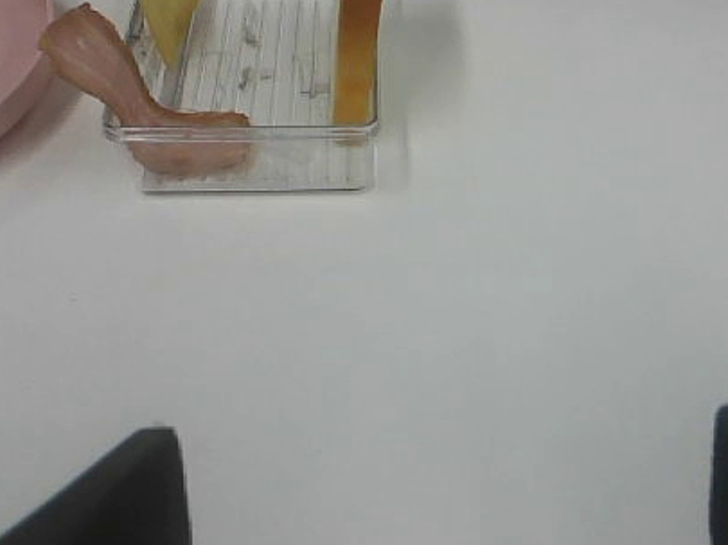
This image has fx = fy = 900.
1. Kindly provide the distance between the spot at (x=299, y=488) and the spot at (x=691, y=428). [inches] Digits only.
6.6
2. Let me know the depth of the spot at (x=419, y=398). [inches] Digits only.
15.4
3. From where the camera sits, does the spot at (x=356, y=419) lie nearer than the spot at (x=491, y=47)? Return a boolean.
True
